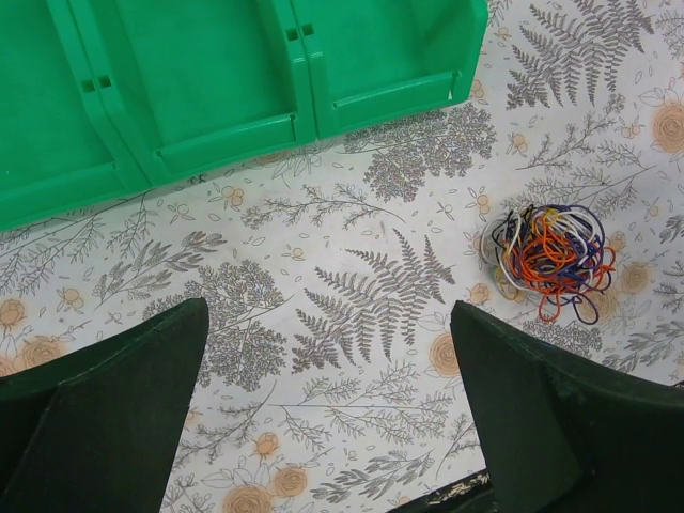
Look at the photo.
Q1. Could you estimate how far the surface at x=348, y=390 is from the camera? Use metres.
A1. 0.353m

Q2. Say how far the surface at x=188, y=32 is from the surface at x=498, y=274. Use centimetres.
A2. 31.5cm

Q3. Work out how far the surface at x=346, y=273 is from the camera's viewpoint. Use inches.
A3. 13.6in

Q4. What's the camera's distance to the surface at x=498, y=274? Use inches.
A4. 14.3in

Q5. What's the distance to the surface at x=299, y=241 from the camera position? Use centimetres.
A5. 33.8cm

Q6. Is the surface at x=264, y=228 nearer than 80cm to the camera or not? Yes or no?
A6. yes

